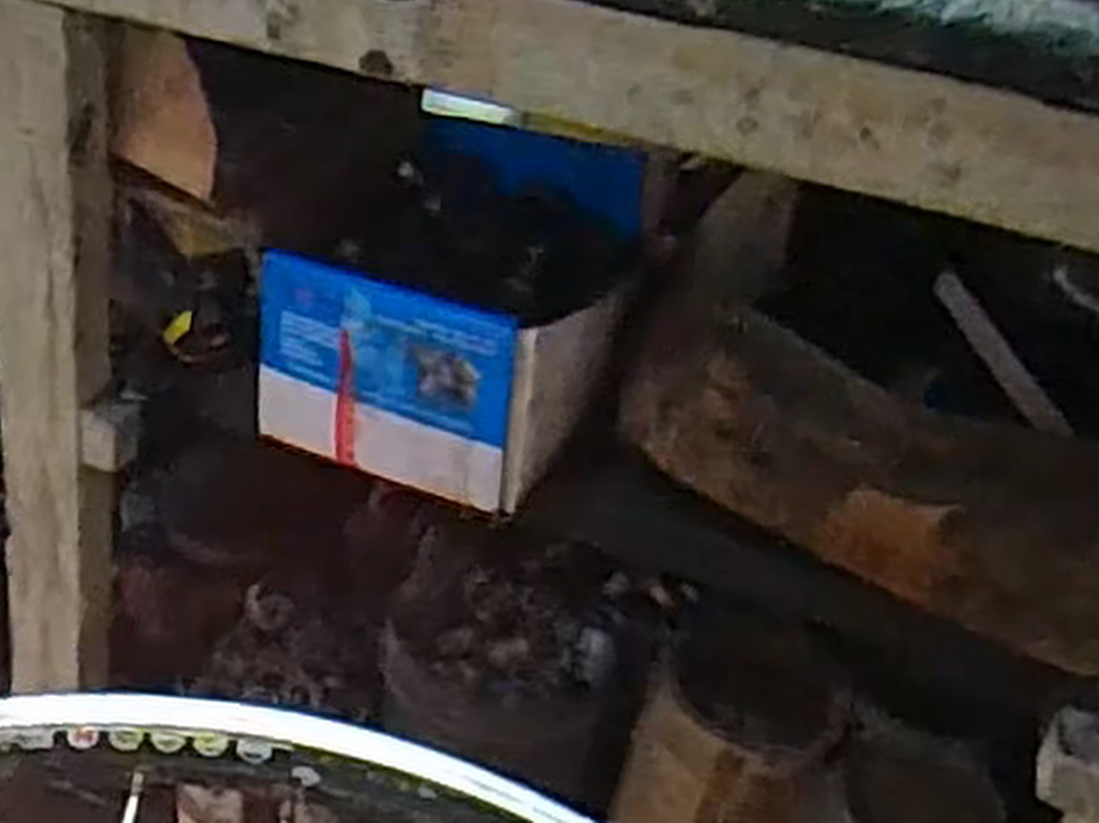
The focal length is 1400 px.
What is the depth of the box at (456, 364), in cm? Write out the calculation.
Endpoints: (456, 122), (456, 503)
Real size ≈ 27.1 cm
Apparent size = 503 − 122 = 381 px
Depth = focal length × real size / apparent size = 1400 × 27.1 / 381 = 99.6 cm
